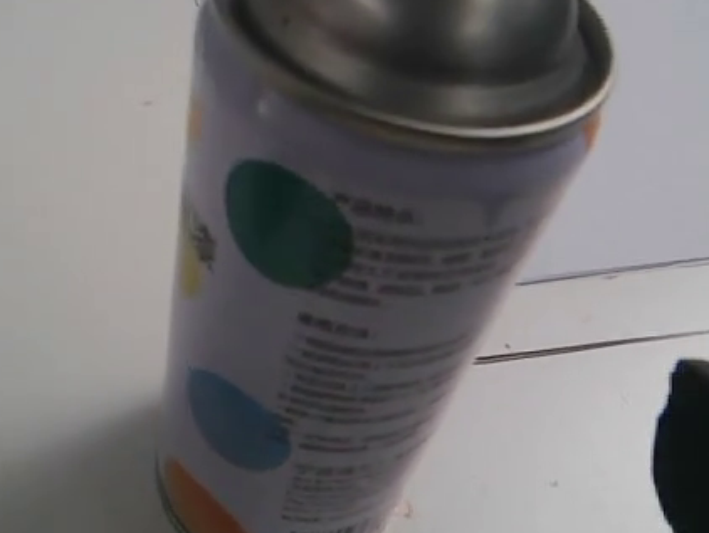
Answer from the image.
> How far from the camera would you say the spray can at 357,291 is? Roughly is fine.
About 12 cm.
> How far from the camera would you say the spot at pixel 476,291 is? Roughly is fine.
About 12 cm.
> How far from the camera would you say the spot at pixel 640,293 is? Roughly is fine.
About 28 cm.
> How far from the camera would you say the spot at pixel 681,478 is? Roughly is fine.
About 11 cm.
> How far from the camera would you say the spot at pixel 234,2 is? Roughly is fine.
About 11 cm.
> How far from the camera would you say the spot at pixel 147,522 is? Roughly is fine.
About 19 cm.
